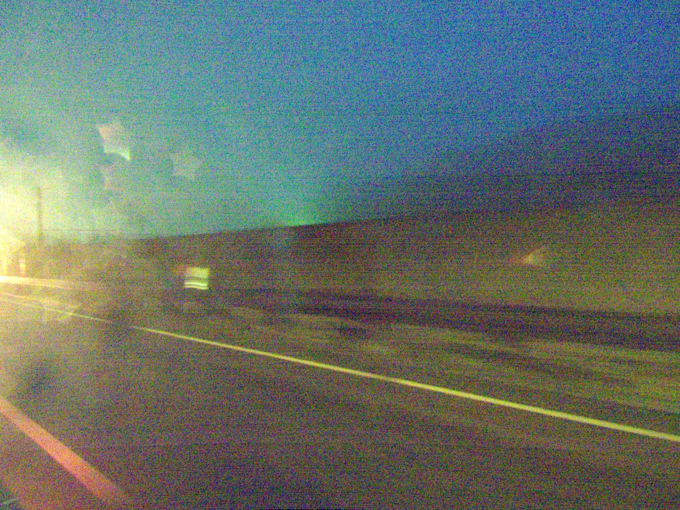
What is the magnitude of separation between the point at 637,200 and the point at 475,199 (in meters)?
2.02

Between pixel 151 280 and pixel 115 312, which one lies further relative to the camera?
pixel 151 280

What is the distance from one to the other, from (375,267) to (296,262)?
80.9 inches

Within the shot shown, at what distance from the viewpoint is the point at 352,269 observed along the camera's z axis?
8.31 m

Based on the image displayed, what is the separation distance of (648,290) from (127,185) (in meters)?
6.10

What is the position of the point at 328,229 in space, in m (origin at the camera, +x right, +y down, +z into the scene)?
(-0.24, -0.50, 8.62)

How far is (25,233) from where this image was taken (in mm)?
26128

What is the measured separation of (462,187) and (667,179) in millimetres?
2483

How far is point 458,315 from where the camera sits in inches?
236

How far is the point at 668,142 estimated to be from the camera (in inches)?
216

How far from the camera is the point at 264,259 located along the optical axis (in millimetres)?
9819

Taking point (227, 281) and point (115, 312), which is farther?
point (115, 312)

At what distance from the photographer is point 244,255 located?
10304 millimetres

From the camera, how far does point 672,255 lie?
5.45 meters

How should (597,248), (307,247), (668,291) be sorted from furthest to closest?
(307,247) > (597,248) > (668,291)

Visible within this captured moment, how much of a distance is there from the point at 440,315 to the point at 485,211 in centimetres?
178

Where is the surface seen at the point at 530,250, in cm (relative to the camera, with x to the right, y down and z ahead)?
(277, -6, 641)

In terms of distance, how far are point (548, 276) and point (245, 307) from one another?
219 inches

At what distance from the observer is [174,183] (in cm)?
323

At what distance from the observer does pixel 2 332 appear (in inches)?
337

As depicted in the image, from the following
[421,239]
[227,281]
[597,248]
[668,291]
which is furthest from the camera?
[227,281]

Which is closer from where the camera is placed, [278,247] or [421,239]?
[421,239]

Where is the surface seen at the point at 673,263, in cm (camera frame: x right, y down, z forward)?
(403, 10, 545)
